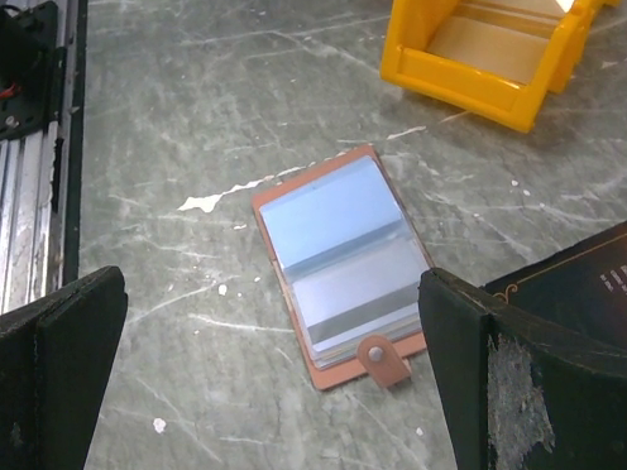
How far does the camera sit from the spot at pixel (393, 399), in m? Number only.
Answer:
0.32
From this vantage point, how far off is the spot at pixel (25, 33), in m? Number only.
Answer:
0.53
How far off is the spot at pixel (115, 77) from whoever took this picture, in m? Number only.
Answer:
0.52
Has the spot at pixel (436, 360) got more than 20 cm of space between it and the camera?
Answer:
no
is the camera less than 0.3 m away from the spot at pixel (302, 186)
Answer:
no
